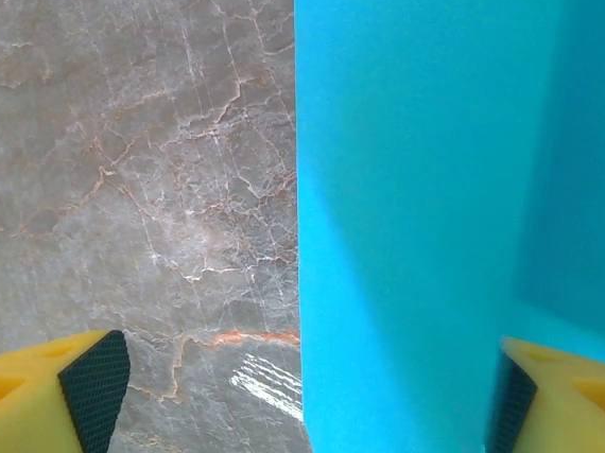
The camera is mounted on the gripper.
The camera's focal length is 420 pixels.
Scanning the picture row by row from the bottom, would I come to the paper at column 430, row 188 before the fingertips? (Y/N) N
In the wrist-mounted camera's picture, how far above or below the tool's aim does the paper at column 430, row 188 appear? up by 2.4 centimeters
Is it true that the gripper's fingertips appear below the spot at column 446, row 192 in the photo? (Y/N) Y
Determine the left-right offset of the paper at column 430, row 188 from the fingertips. right by 3.7 centimeters
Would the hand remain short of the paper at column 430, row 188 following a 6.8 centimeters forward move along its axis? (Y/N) N
